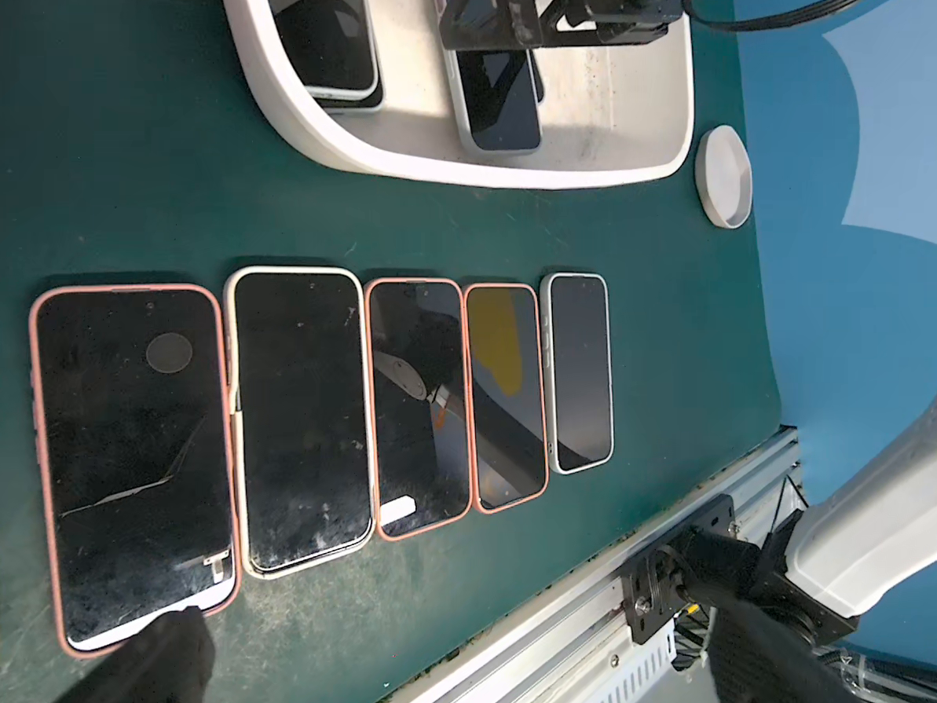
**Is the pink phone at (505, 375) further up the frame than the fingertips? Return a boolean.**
true

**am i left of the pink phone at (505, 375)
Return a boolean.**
true

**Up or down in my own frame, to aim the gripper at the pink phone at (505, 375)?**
down

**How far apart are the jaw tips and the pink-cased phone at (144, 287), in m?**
0.216

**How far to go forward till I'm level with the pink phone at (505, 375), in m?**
0.256

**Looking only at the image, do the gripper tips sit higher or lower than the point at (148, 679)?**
higher

